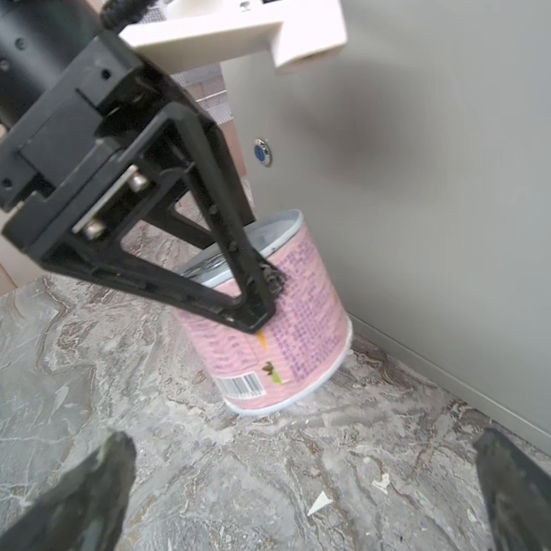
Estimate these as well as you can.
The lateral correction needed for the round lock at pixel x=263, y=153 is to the left.
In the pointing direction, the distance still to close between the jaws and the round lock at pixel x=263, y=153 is 29.9 cm.
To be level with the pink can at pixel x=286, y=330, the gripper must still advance 5.9 cm.
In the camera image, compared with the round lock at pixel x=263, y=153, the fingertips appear lower.
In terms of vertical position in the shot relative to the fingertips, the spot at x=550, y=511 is further down.
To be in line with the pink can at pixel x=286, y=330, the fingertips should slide 0.5 cm to the left.
